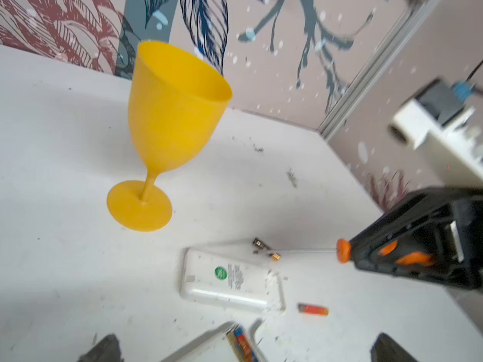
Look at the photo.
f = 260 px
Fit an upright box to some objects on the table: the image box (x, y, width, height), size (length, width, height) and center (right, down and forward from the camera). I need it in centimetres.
- white plastic box: [180, 248, 105, 65], [12.7, 4.8, 1.9], [-0.6, 11.4, 29.1] cm

